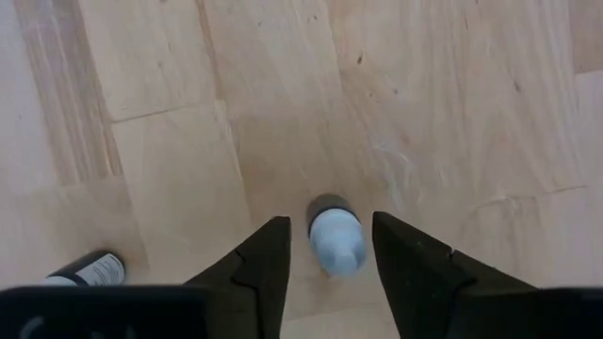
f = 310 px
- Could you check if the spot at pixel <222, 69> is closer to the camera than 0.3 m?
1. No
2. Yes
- 2
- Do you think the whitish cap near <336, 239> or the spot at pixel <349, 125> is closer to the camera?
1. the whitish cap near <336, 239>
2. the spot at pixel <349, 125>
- 1
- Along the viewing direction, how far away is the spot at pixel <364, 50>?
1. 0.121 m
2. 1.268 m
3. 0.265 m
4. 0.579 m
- 1
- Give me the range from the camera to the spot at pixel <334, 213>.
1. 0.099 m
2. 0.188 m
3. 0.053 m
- 1
